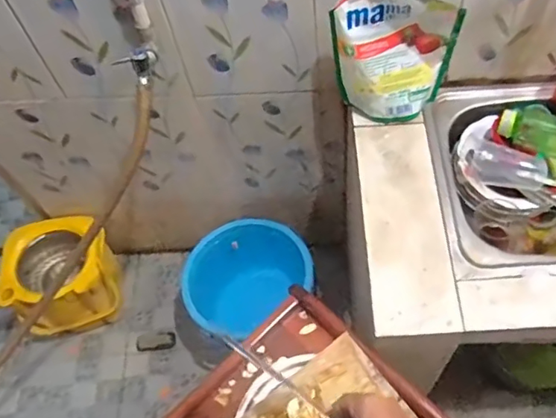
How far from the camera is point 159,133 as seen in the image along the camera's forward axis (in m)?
1.17

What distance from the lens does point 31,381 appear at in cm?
157.0

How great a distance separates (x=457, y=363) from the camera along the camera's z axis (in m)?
1.34

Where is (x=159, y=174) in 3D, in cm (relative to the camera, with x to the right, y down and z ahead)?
(-27.9, -8.2, 130.3)

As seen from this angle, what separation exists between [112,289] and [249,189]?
18.14 inches

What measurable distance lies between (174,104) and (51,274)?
0.65 meters

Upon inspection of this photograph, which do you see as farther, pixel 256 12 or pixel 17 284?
pixel 17 284

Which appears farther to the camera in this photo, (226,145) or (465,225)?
(226,145)

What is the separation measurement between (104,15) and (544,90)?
791mm

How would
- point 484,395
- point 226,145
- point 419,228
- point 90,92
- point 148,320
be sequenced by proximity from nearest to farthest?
1. point 419,228
2. point 90,92
3. point 226,145
4. point 484,395
5. point 148,320

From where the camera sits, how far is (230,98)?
105.9cm

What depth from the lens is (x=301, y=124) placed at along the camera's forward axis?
1.11 meters

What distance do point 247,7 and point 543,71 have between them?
0.57 m

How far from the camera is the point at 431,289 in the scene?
2.601 ft

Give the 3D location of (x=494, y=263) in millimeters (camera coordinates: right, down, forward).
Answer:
(341, 86, 811)

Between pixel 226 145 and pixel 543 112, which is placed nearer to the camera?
pixel 543 112

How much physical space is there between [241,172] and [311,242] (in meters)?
0.31

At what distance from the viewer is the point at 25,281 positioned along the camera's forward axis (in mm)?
1424

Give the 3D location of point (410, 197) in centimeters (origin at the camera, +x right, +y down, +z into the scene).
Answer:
(22.1, -1.9, 87.3)

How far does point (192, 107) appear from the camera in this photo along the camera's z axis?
107.9 cm

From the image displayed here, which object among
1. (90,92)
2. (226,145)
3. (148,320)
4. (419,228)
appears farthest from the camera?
(148,320)

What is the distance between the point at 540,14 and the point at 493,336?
539 mm

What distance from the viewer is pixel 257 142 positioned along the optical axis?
116.1cm
